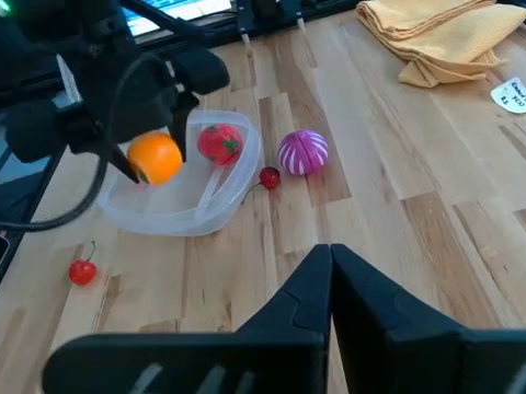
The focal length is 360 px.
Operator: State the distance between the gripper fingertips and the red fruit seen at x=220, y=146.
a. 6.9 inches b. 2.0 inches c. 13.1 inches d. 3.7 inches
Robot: c
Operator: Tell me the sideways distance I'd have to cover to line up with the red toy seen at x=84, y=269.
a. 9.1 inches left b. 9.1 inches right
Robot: a
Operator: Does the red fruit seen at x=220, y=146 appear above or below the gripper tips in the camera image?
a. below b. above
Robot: b
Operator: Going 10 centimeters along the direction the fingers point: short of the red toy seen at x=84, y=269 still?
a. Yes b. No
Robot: a
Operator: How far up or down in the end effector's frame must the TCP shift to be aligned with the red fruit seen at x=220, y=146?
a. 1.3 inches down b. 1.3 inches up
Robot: a
